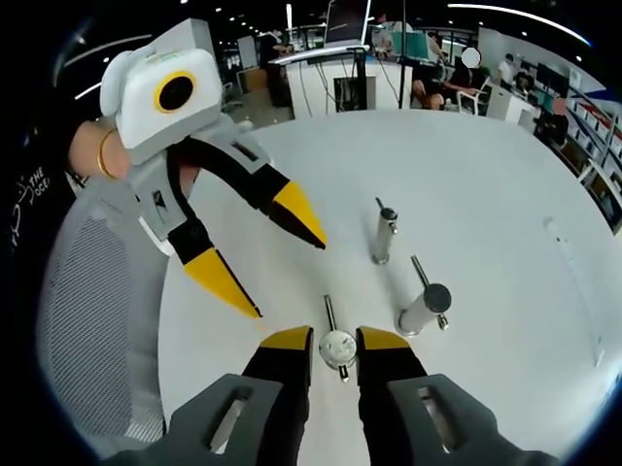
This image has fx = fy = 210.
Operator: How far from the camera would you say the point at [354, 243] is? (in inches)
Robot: 8.3 in or so.
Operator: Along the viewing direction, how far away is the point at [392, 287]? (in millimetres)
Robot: 177 mm, roughly.
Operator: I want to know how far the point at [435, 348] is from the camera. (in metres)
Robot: Roughly 0.137 m from the viewpoint.
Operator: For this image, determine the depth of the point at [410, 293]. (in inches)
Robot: Roughly 6.7 in.
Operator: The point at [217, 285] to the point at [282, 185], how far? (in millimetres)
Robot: Around 74 mm, point to point.
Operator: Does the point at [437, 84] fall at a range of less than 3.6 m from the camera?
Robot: Yes.
